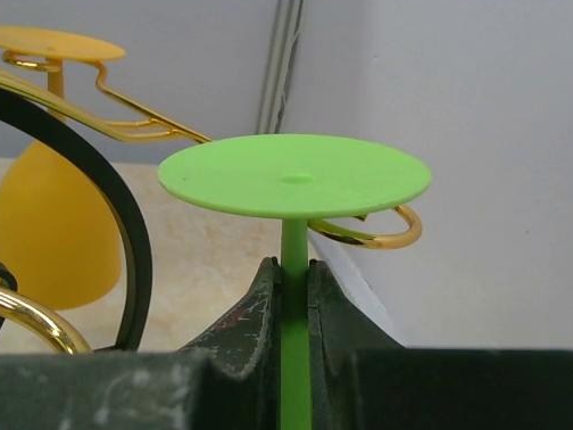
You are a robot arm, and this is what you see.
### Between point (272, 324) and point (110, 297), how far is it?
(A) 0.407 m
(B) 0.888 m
(A)

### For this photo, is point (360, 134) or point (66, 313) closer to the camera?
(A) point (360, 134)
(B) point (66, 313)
(B)

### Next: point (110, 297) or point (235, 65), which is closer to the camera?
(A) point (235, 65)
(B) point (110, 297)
(B)

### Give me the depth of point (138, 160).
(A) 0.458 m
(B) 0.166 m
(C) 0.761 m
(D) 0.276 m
(C)

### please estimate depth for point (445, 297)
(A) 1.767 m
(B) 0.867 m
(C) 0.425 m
(C)

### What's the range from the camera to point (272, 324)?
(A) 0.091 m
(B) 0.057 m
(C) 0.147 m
(A)

